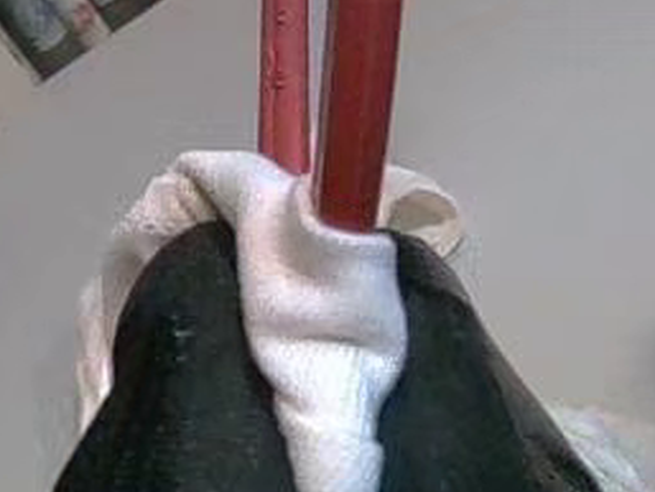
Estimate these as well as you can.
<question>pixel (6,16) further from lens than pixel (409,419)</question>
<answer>Yes.</answer>
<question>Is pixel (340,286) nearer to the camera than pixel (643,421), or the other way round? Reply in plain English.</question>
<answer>That's pixel (340,286).</answer>
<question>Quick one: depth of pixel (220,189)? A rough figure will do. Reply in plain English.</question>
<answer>Depth: 3in.</answer>
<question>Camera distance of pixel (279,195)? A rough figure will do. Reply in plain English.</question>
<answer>3in.</answer>
